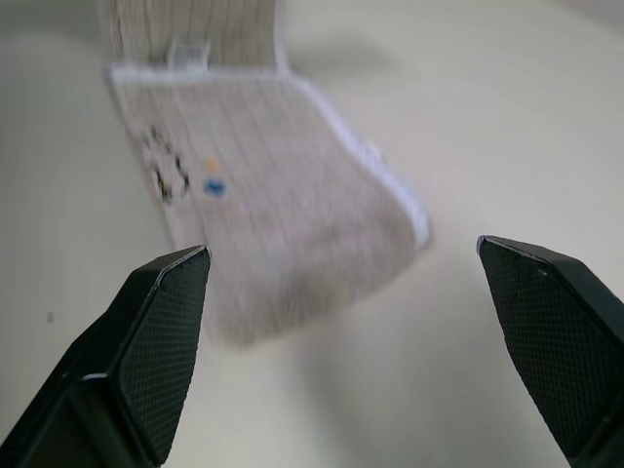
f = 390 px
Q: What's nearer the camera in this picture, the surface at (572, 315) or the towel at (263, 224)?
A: surface at (572, 315)
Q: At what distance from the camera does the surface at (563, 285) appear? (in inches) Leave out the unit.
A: 2.7
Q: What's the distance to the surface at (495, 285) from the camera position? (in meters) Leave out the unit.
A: 0.094
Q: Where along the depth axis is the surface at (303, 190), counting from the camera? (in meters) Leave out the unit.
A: 0.227
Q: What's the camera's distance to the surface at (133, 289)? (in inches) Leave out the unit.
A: 2.7
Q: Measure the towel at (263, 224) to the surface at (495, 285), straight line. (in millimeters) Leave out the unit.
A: 138
